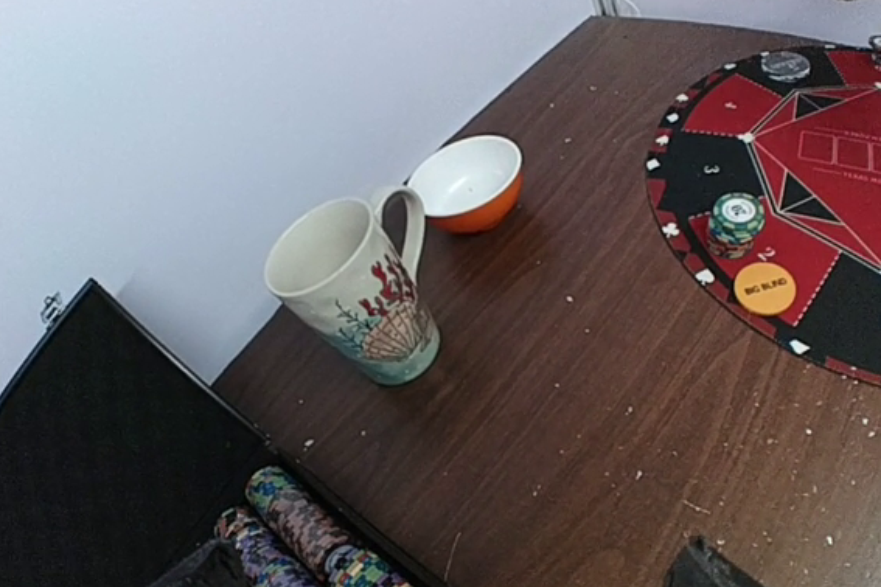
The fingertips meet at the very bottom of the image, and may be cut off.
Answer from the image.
<question>How far does the orange disc seen at 763,288 sit to either side of the jaws in cm? Format: JSON Positive means right.</question>
<answer>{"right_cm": 22.9}</answer>
<question>L/R offset to the black case seen at 103,466 from the tips in cm? Format: JSON Positive means right.</question>
<answer>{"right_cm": -28.8}</answer>
<question>What's the distance to the black case seen at 103,466 from the camera position in cm? Format: JSON</question>
<answer>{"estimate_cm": 34.7}</answer>
<question>Distance the end effector must still advance to draw level with the orange disc seen at 763,288 in cm? Format: JSON</question>
<answer>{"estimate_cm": 26.1}</answer>
